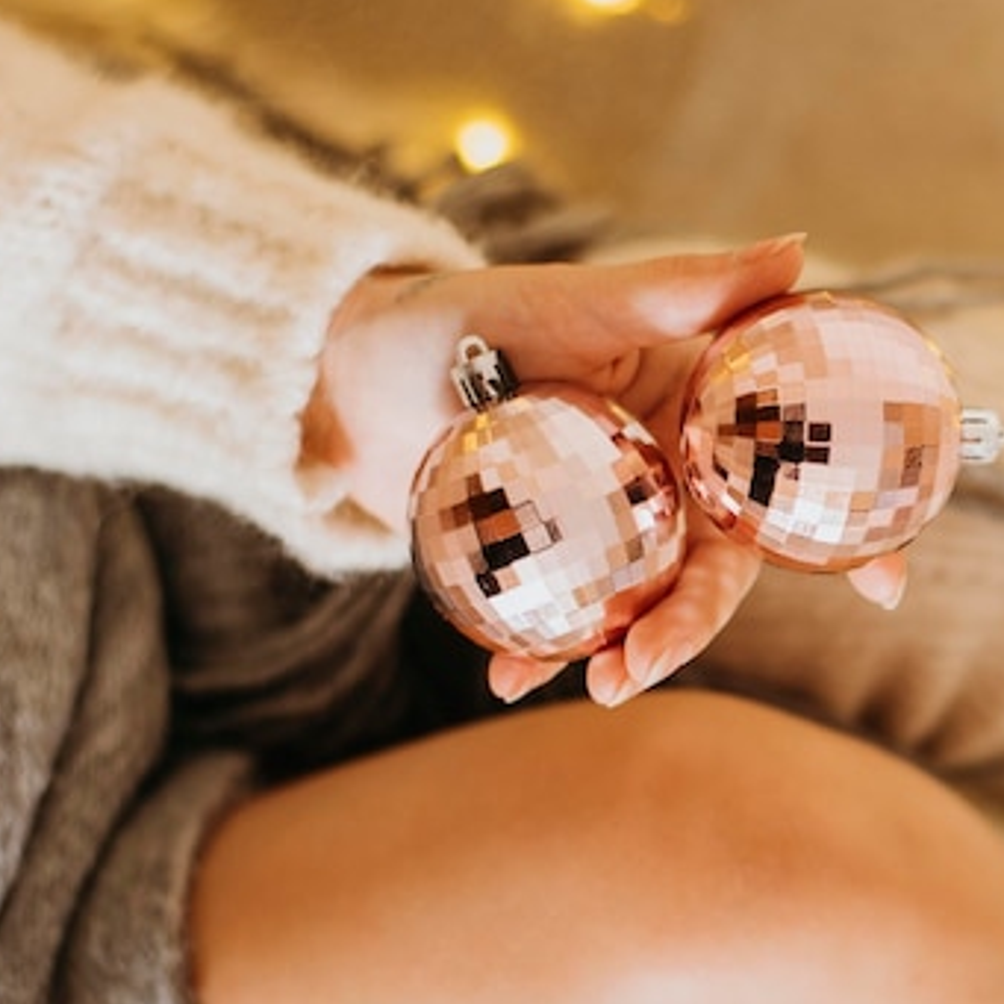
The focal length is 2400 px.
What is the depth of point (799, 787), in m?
0.663
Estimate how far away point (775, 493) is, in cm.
52.2
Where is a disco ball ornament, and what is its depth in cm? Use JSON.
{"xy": [825, 431], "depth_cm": 51.7}
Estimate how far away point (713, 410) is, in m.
0.528
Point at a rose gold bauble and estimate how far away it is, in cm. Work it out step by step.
Location: (543, 516)
Opposite edges: (466, 343), (602, 646)
Size in the image = sqrt((602 - 466)^2 + (646 - 343)^2) = 332 px
Physical size ≈ 7.2 cm
Distance = focal length * physical size / size in the image = 2400 * 7.2 / 332 = 52.0 cm
